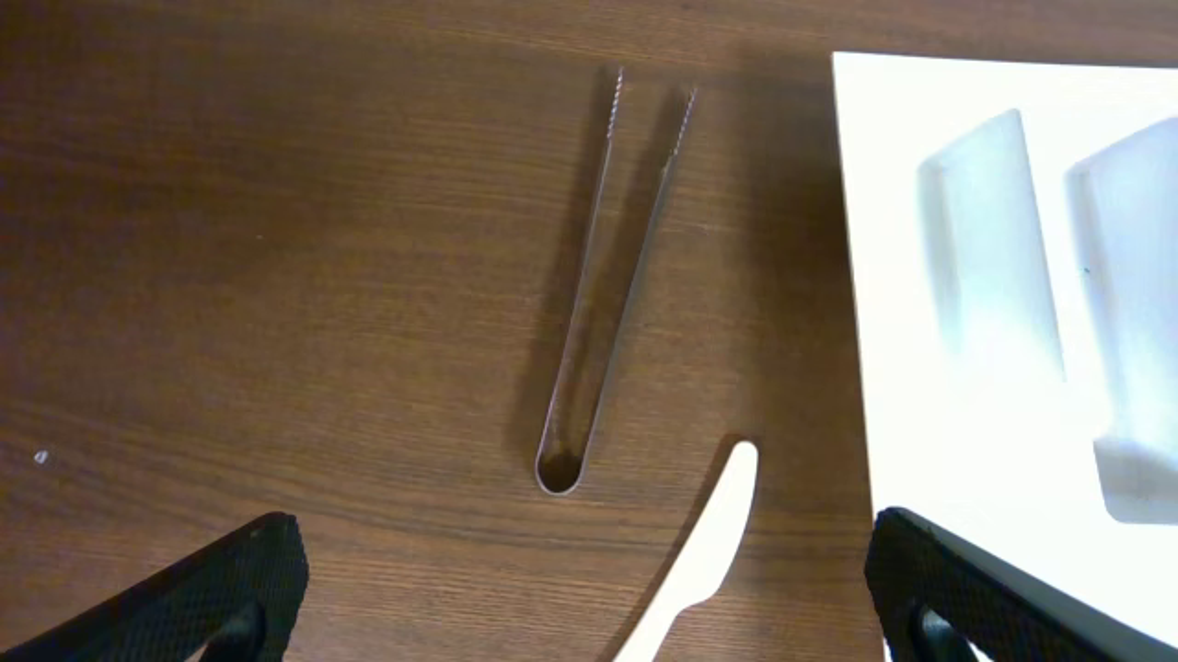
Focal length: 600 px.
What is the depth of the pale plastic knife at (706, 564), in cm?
28.1
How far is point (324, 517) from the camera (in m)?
0.27
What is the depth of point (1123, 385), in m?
0.30
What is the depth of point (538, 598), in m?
0.27
